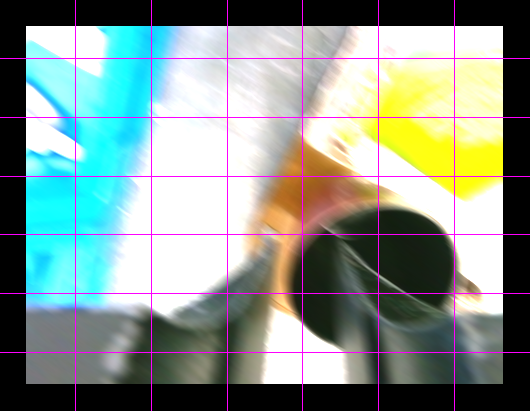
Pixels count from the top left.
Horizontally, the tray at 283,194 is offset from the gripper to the left.
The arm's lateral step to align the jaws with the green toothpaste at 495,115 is 38 millimetres right.
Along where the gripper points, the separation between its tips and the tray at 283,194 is 52 millimetres.
